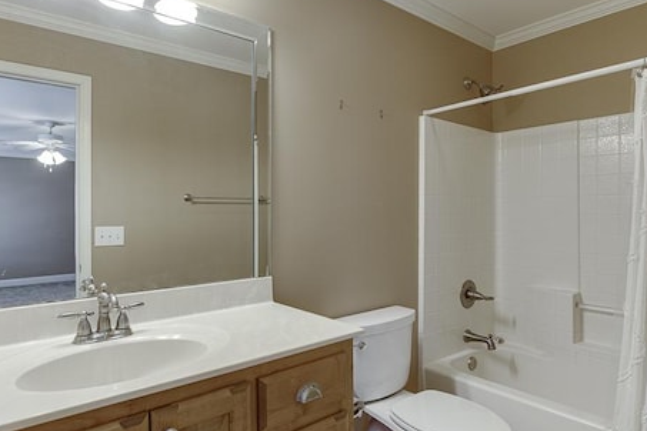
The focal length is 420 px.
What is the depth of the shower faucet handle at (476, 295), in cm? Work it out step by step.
Endpoints: (459, 297), (494, 297)
Actual size ≈ 21.5 cm
Size in pixels = 494 - 459 = 35 px
Distance = focal length * actual size / size in pixels = 420 * 21.5 / 35 = 258.0 cm
